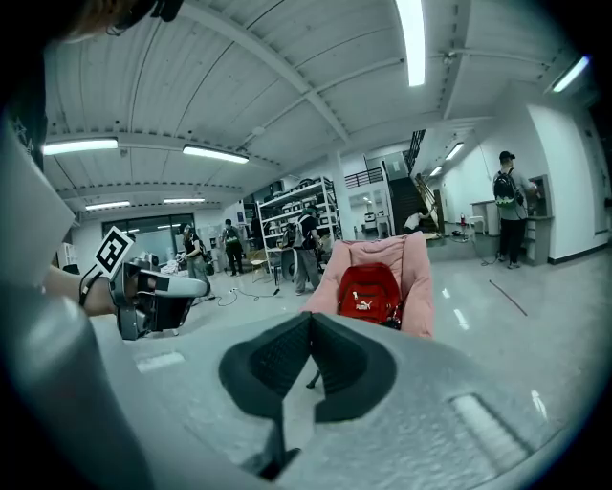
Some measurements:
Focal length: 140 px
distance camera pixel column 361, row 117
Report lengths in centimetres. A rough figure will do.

approx. 214 cm

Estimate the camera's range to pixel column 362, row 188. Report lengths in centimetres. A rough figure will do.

approx. 585 cm

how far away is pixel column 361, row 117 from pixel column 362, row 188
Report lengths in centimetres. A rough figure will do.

approx. 394 cm

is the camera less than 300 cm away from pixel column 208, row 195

no

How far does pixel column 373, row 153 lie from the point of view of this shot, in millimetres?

approx. 5200 mm

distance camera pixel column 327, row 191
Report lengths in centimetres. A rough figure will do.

approx. 291 cm

